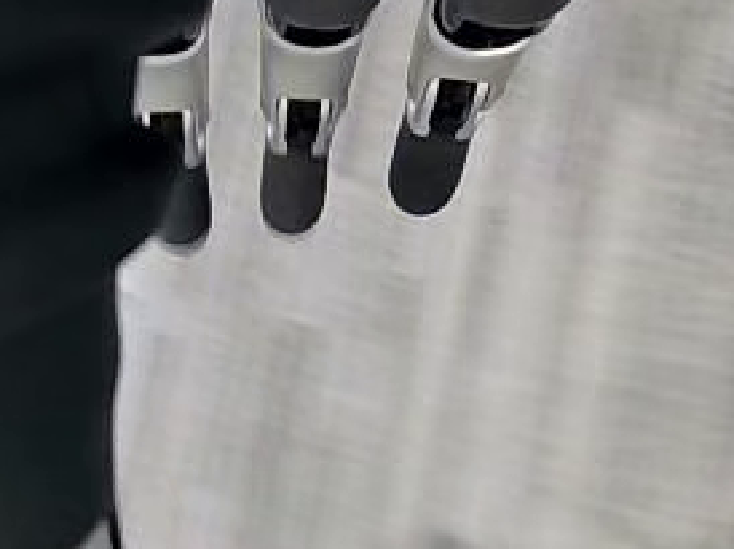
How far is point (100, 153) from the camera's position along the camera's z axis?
0.06 meters

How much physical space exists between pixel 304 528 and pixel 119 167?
0.58m

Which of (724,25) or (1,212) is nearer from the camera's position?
(1,212)

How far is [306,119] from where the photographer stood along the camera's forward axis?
157 millimetres

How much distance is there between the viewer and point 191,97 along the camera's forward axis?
0.14 m

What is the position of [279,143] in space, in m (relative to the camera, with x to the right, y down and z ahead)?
(-0.018, -0.026, 0.164)

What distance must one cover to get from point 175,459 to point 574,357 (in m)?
0.31

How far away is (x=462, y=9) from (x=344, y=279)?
1.618ft

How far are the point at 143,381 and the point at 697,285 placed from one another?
16.02 inches

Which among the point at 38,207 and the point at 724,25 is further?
the point at 724,25

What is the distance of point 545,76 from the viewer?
59.1 cm

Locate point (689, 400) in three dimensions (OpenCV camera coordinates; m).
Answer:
(0.199, 0.080, 0.552)

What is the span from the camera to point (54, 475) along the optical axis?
0.204 ft

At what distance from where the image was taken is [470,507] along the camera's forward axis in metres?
0.58

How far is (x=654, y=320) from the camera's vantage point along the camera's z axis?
561 mm

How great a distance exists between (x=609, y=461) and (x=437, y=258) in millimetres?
174

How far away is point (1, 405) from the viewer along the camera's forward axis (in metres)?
0.06

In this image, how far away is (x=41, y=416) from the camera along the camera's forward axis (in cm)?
6.0

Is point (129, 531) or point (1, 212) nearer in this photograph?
point (1, 212)

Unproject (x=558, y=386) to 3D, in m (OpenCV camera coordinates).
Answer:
(0.125, 0.076, 0.571)

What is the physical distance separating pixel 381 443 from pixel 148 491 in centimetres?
19.8
